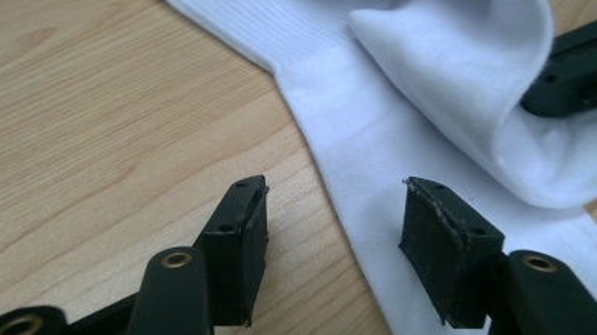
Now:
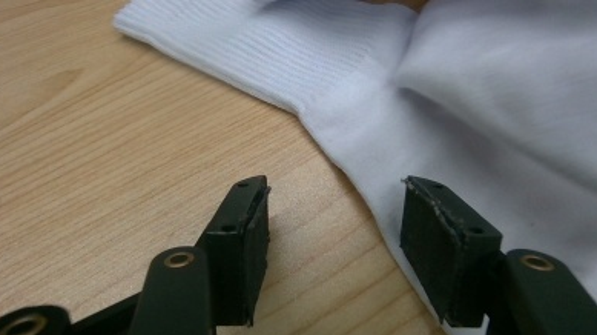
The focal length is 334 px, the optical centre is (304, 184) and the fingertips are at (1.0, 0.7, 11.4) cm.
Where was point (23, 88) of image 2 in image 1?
[0, 44]
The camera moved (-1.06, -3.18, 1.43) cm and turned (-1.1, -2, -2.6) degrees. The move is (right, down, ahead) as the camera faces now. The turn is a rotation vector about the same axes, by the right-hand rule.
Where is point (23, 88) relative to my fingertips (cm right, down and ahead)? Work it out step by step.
Match in image 1: (0, 44)
Lens distortion: small
Without the rotation = (0, 44) rotated by (1.1, 2, 2.6) degrees = (25, 28)
Disparity in y = 28 - 88 = -60 px
Pixels from centre = 28 - 184 = -156 px
Depth = (focal length × move down - pixels from centre × move ahead) / disparity = (334 × (-3.18) - (-156) × 1.43) / (-60) = (-1062.12 - (-223.08)) / (-60) = -839.04 / (-60) = 14.0 cm
Right of the camera = (x - centre x) × depth / focal length = (23 - 304) × 14.0 / 334 = -11.8 cm
Down from the camera = (y - centre y) × depth / focal length = (88 - 184) × 14.0 / 334 = -4.0 cm
Offset = (right, down, depth) - fingertips = (-11.8, -4.0, 14.0) - (1.0, 0.7, 11.4) = (-12.8, -4.7, 2.6) cm
Would the fingertips close on that exact spot? no
